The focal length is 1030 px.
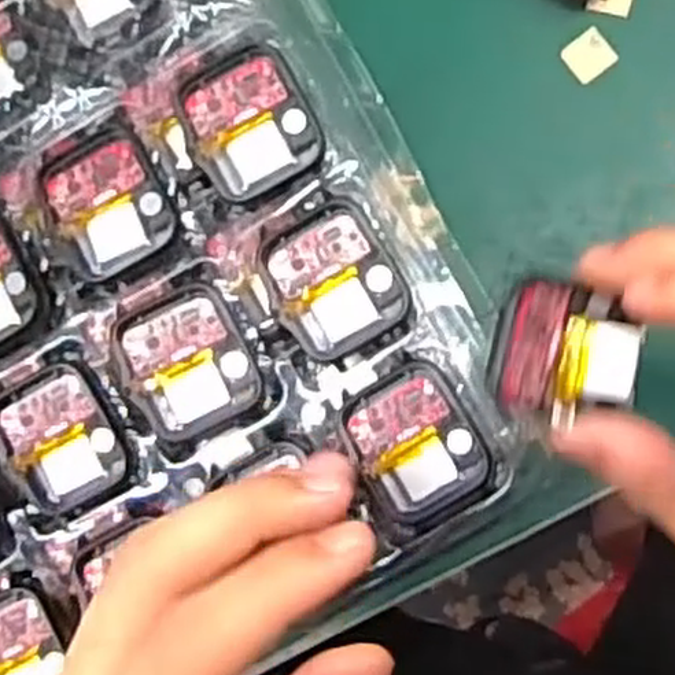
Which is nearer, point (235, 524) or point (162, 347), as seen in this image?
point (235, 524)

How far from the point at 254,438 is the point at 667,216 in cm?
16.8

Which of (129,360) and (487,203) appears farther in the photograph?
(487,203)

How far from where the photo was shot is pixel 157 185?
32.9 cm

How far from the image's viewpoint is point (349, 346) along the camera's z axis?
12.51 inches

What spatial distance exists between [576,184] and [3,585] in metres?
0.242

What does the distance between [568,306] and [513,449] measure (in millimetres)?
50

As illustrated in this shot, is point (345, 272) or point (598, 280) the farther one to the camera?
point (345, 272)

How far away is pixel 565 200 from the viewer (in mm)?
374

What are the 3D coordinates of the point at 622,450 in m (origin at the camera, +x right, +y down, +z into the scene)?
(0.075, 0.030, 0.266)

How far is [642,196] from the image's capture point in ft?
1.210

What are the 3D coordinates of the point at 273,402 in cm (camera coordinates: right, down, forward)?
(-2.0, 2.1, 32.6)

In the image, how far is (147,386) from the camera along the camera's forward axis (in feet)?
1.060

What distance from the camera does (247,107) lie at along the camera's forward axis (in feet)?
1.069

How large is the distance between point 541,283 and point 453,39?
148 millimetres

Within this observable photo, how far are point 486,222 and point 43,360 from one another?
162 mm

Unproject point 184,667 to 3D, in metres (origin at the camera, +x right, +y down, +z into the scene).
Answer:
(-0.032, 0.069, 0.216)

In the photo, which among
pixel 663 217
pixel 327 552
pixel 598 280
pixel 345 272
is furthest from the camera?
pixel 663 217

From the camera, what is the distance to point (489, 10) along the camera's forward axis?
382mm

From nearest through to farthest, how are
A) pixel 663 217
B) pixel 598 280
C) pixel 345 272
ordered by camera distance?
pixel 598 280 → pixel 345 272 → pixel 663 217

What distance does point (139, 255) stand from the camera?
0.331 meters

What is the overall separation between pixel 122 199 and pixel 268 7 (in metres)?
0.076

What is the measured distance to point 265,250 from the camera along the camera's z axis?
32.0 centimetres
